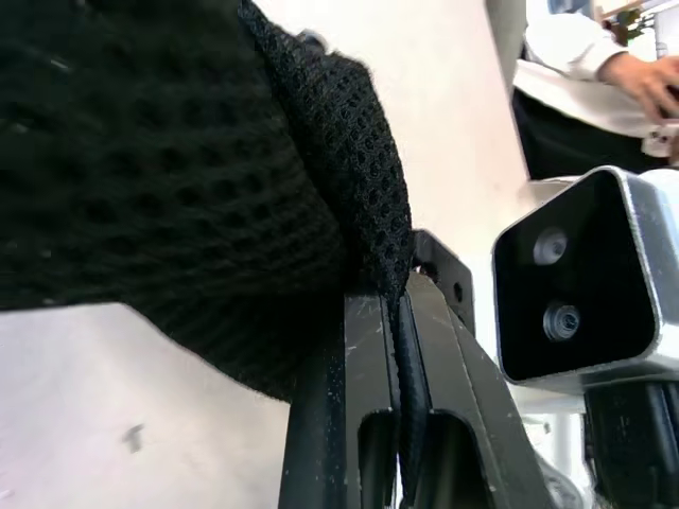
Seen from the camera, the spot at (656,305) lies at a depth of 8.3 cm.
In this image, the spot at (643,229) is behind the spot at (369,361) by roughly 2.8 cm.
Measured from the camera, the spot at (158,269) is 6.2 cm away.
The camera's distance to the spot at (435,330) comes out to 7.1 cm.
Seen from the camera, of the spot at (128,449) and the spot at (623,74) the further one is the spot at (623,74).
The segment joining the spot at (656,305) and the spot at (435,330) has a length of 5.0 cm.
The straight-line distance between the spot at (128,449) and the spot at (623,74) is 93.9 cm.
